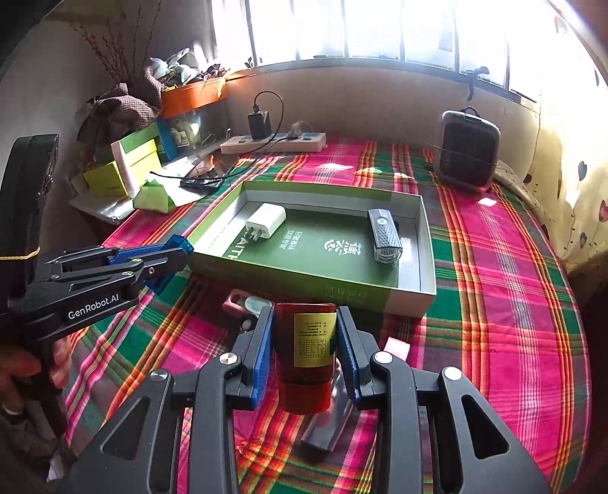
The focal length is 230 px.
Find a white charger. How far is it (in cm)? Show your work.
Position in the image: (269, 217)
Endpoints: (252, 235), (278, 205)
Span in the image = sqrt((278 - 252)^2 + (235 - 205)^2) = 40 px
Real span ≈ 4.7 cm
Depth = focal length * real span / span in the image = 230 * 4.7 / 40 = 27.0 cm
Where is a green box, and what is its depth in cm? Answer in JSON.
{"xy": [336, 268], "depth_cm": 22.7}
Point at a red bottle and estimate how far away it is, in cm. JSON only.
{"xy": [303, 328], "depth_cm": 9.6}
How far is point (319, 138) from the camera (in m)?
0.465
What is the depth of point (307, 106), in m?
0.543
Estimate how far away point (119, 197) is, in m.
0.453
